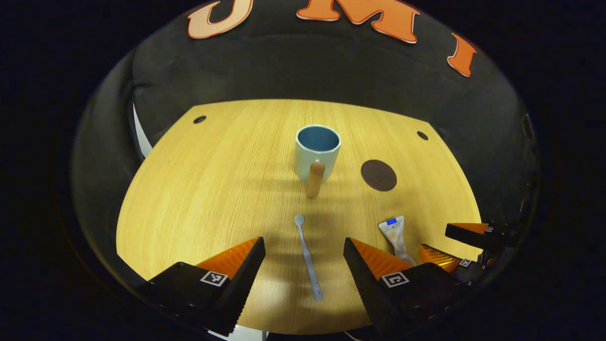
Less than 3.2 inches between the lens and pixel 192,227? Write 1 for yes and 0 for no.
0
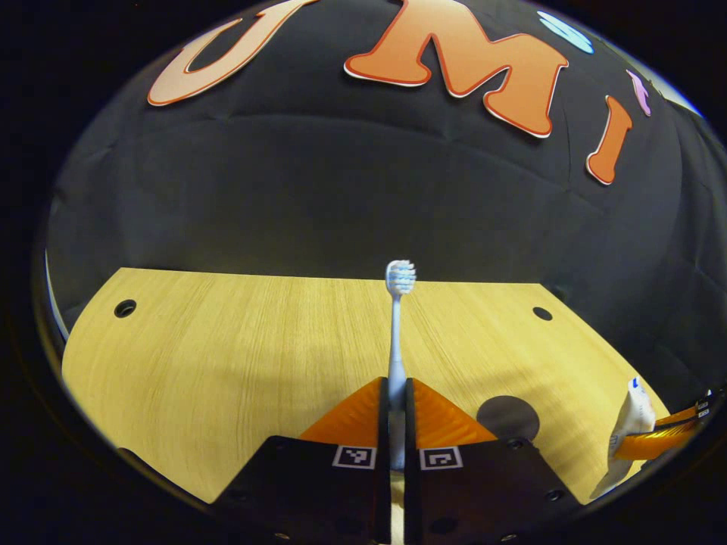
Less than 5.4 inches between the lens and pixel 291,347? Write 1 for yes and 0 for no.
0
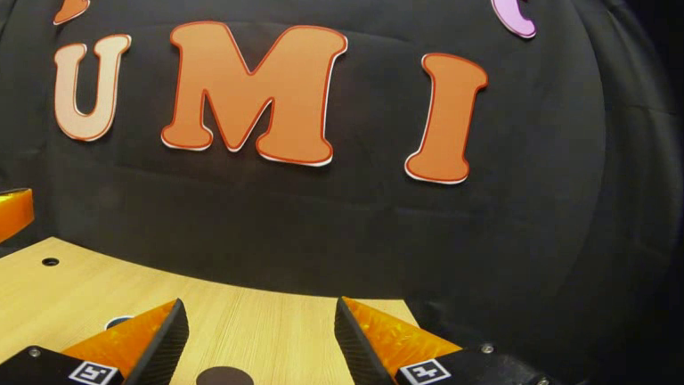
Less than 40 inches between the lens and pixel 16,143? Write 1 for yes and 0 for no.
1
